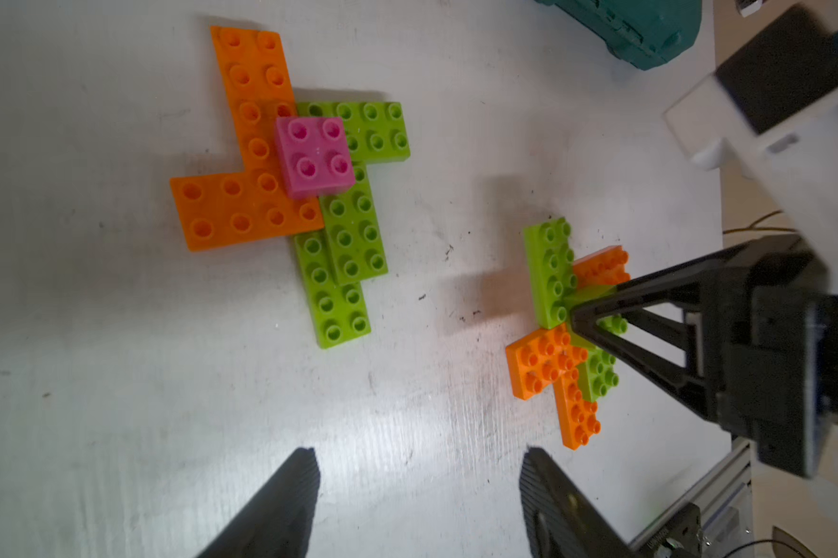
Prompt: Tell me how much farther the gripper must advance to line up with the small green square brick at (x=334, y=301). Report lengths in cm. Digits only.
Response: 9.6

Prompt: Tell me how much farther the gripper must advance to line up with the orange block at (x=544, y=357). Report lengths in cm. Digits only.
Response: 11.7

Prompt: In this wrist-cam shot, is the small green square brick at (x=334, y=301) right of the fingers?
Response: No

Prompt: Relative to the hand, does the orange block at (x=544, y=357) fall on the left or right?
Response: right

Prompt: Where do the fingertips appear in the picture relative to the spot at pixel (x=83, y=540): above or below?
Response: Above

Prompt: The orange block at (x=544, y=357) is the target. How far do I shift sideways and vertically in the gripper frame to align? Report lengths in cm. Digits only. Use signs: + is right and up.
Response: 8.8, -5.8

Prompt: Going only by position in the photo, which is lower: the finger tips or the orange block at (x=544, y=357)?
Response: The finger tips

